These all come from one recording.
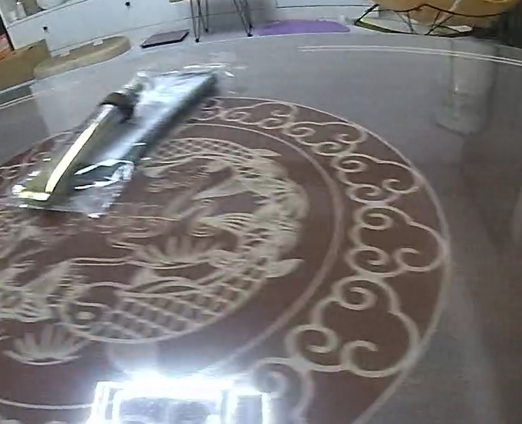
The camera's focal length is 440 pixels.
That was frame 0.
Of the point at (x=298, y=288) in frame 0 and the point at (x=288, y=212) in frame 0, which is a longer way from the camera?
point at (x=288, y=212) in frame 0
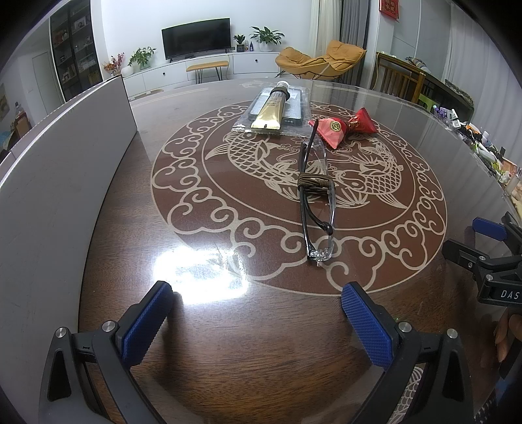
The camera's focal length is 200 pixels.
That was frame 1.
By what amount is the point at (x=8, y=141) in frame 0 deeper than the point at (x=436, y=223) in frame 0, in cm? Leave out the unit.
17.7
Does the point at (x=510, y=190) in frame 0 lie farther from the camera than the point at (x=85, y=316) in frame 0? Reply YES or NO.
YES
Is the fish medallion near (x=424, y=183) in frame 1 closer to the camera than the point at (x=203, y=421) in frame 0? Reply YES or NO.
NO
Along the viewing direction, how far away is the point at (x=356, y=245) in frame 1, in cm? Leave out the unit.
13.3
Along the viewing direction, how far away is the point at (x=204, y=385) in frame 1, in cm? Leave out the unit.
8.2
